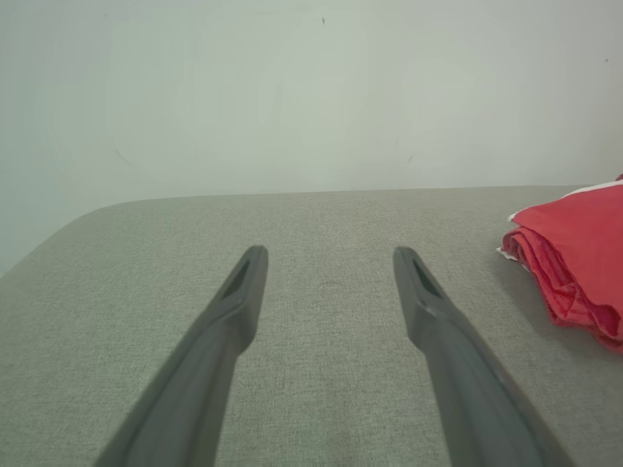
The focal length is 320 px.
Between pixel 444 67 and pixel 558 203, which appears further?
pixel 444 67

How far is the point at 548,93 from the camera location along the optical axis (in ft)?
2.053

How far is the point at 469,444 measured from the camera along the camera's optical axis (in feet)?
0.193

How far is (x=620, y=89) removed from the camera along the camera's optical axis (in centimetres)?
62.7

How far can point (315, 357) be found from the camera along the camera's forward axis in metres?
0.224

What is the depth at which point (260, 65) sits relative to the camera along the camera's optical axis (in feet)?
1.886

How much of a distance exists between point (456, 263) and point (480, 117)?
1.565ft

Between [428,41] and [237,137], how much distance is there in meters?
0.397

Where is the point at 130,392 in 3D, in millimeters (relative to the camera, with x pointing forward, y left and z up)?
(205, 122, -107)

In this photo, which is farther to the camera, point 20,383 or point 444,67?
point 444,67

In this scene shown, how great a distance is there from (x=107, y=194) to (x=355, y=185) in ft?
1.734

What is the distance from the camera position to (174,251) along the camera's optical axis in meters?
0.344

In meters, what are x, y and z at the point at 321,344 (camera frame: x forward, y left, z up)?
(0.233, -0.008, -0.084)

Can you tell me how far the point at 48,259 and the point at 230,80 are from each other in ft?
1.355

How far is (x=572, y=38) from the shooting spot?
0.577 metres

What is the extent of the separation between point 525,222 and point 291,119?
46.6cm

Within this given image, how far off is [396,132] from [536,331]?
19.65 inches

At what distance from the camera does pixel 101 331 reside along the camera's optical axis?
9.84 inches

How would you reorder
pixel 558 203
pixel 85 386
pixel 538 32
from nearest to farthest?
pixel 85 386 < pixel 558 203 < pixel 538 32

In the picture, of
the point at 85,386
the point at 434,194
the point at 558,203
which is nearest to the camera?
the point at 85,386

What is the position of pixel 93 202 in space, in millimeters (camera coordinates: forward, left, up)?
(668, 463, 66)

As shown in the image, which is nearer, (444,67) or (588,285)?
(588,285)

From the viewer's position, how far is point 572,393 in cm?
19.6
